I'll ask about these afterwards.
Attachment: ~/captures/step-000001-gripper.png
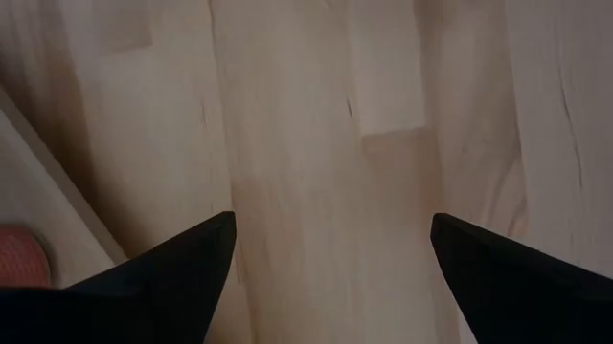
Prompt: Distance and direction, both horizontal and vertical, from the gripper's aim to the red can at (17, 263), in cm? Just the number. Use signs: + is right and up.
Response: (-17.3, -5.0)

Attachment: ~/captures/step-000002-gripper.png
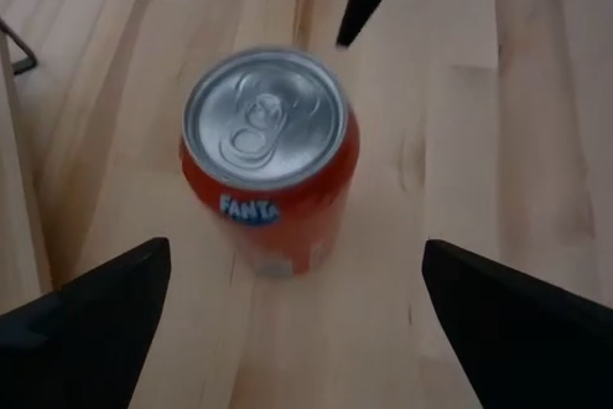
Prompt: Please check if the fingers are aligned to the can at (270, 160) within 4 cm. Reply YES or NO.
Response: YES

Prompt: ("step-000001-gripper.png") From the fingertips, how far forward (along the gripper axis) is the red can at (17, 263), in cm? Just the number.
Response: 4.8

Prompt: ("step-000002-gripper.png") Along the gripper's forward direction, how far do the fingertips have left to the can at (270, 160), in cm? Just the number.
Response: 2.6

